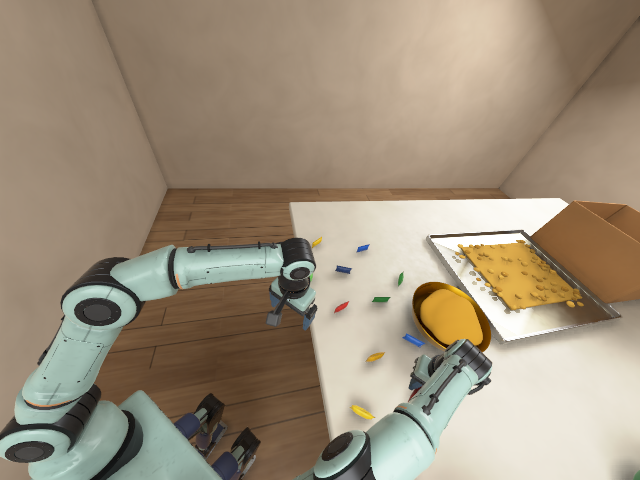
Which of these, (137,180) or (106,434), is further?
(137,180)

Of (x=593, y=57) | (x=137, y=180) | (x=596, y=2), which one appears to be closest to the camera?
(x=137, y=180)

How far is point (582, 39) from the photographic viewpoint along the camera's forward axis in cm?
222.0

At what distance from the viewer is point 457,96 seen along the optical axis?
2377mm

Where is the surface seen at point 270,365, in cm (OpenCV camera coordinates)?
(-31.1, 78.8, 142.1)

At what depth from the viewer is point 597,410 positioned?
0.796 m

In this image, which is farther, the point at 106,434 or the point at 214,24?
the point at 214,24

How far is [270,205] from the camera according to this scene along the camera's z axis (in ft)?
8.214

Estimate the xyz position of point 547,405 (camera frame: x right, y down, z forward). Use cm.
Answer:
(79.0, 57.5, 78.5)

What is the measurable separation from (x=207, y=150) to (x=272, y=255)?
7.642 feet

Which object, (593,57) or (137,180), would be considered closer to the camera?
(137,180)

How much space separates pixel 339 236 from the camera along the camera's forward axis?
1.227 metres

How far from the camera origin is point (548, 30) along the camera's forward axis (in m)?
2.103

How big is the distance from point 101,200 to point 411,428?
196.0 centimetres

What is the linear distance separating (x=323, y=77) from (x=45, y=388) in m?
2.404

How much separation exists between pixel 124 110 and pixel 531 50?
12.108 feet

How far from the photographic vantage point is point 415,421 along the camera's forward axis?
0.326m

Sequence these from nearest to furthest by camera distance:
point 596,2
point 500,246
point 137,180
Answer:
point 500,246
point 137,180
point 596,2

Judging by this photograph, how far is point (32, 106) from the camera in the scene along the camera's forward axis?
40.63 inches

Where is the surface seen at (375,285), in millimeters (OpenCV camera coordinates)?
(254, 208, 1036)

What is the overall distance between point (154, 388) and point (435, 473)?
141.0cm

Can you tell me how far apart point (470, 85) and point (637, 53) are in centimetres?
155.5

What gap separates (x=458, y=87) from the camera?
231.3 centimetres
